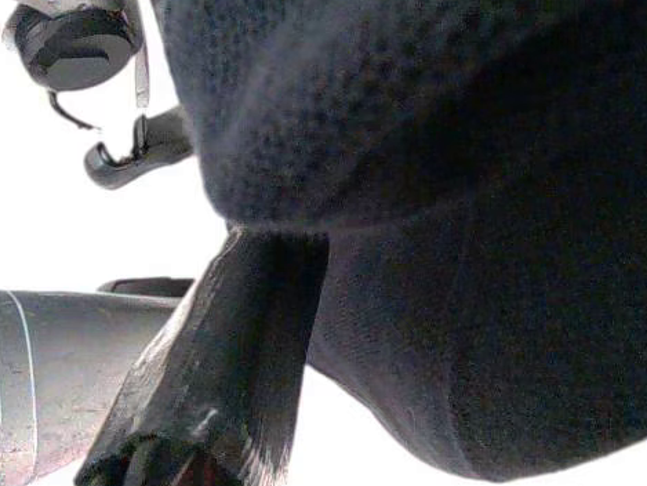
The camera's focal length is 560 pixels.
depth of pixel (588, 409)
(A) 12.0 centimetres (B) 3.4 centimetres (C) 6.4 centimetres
C
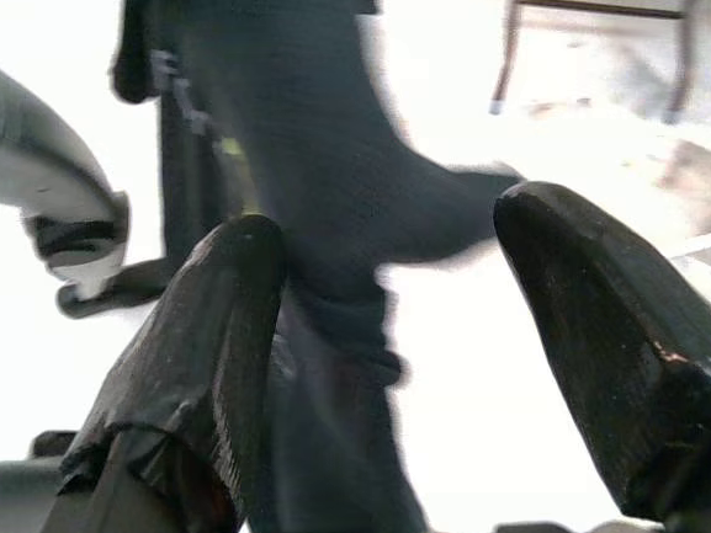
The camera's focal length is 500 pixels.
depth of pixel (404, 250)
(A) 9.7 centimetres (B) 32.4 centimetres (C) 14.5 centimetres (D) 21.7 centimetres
A
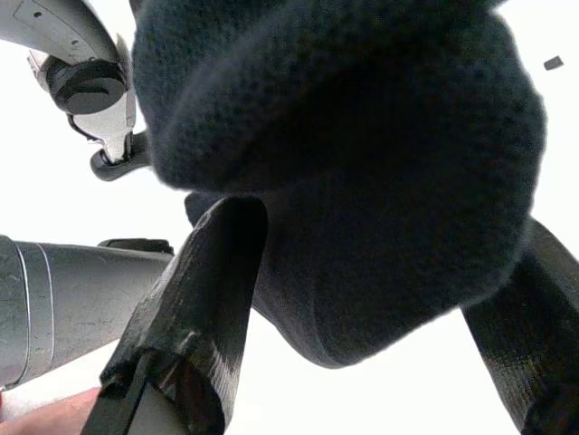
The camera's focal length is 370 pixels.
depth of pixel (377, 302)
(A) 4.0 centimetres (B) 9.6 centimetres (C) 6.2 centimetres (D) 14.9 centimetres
C
